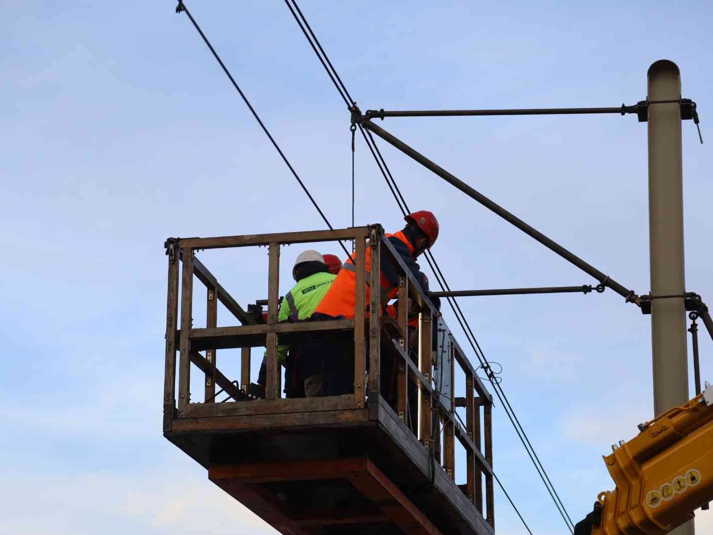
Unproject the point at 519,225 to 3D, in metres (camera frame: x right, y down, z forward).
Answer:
(1.48, -0.38, 13.80)

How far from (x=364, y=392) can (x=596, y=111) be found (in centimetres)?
381

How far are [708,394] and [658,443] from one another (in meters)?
0.58

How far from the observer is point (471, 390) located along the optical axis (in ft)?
53.8

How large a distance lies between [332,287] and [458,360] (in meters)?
2.94

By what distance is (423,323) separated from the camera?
14.2 meters

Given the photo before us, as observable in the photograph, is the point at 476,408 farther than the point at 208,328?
Yes

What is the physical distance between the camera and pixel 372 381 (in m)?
12.1

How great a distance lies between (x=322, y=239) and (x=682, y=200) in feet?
10.4

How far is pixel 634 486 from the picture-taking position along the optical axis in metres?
11.9

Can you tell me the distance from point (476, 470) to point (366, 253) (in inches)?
180

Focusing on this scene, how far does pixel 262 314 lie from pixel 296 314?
102cm

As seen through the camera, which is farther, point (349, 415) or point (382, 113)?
point (382, 113)

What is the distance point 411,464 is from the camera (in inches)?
522

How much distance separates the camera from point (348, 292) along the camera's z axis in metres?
13.0

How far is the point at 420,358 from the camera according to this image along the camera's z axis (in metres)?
13.9

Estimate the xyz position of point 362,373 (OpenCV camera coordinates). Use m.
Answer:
(0.05, 0.85, 12.10)

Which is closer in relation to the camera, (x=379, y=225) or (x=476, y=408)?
(x=379, y=225)

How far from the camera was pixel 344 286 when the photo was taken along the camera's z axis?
13.1 metres

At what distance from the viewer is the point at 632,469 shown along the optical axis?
11.9 m

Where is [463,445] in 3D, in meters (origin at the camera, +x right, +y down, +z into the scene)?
(1.11, 1.86, 15.81)
